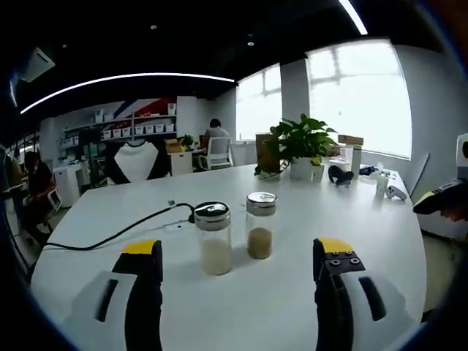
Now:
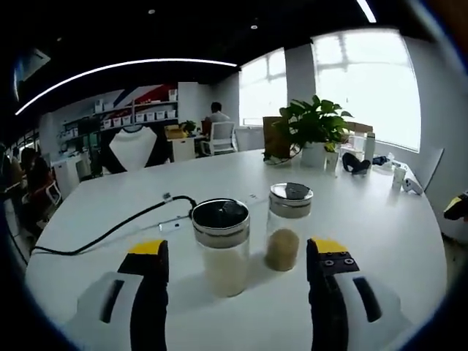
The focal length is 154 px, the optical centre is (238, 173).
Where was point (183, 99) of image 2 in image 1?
[182, 114]
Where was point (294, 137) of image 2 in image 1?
[283, 153]
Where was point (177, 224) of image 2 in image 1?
[179, 226]
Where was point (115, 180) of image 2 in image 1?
[120, 189]
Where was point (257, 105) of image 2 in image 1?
[253, 120]
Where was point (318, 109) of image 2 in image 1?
[305, 126]
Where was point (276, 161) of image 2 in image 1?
[266, 176]
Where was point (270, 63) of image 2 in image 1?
[266, 78]
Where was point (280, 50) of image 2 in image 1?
[276, 66]
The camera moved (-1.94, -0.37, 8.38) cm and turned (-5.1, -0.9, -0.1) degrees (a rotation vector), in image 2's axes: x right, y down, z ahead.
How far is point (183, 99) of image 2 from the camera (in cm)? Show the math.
In image 1: (182, 114)
Lens distortion: too large to triangulate
Depth by eye: about 423.8 cm
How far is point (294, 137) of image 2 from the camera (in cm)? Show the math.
In image 1: (283, 153)
Lens distortion: small
With the camera's turn undone = (283, 153) rotated by (5.1, 0.9, 0.1) degrees = (286, 139)
Parallax in x = 286 - 294 = -8 px, too small to triangulate
Depth by eye: about 72.4 cm
